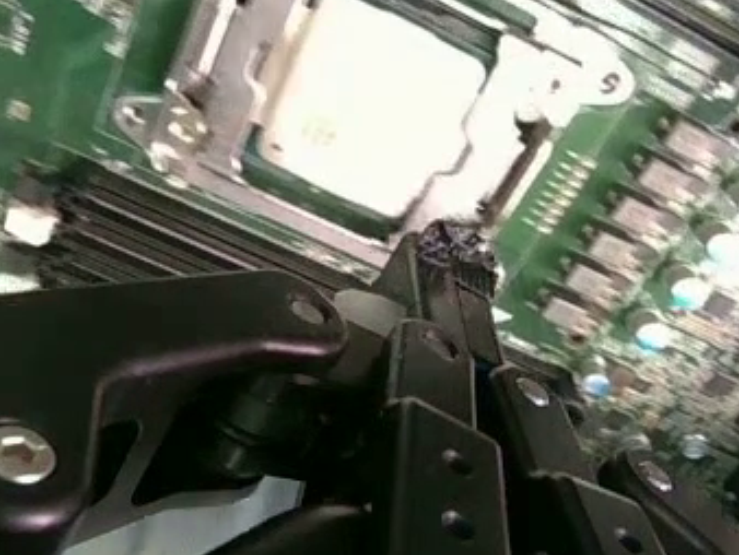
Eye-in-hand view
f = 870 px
<question>I want the one farther from the camera, the spot at (184,361) or the spot at (173,66).
A. the spot at (173,66)
B. the spot at (184,361)</question>
<answer>A.</answer>
<question>is the camera less than 80 millimeters away from the spot at (390,427)
A. No
B. Yes</question>
<answer>A.</answer>
<question>I want the one farther from the camera, the spot at (217,457) or the spot at (499,248).
A. the spot at (499,248)
B. the spot at (217,457)</question>
<answer>A.</answer>
<question>distance from camera to the spot at (33,512)?
A. 66 millimeters
B. 101 millimeters</question>
<answer>A.</answer>
<question>Measure the straight-line distance from the spot at (173,66) to the spot at (47,518).
A. 35 millimeters
B. 298 millimeters
C. 145 millimeters
D. 71 millimeters</question>
<answer>C.</answer>
<question>What is the depth value of the spot at (47,518)?
A. 41 millimeters
B. 67 millimeters</question>
<answer>B.</answer>
<question>Please give distance of the spot at (184,361) from the spot at (499,248).
A. 73 millimeters
B. 138 millimeters
C. 263 millimeters</question>
<answer>B.</answer>
